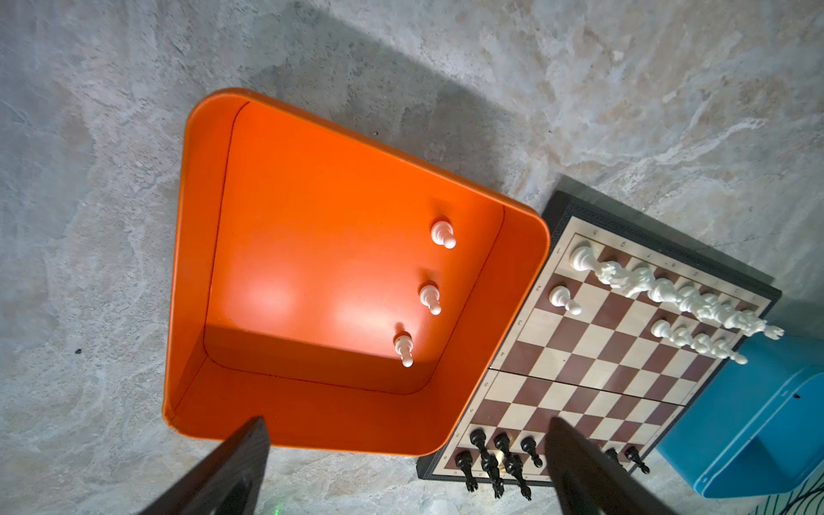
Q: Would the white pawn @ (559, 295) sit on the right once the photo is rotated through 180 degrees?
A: no
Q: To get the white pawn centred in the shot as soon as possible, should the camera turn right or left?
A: right
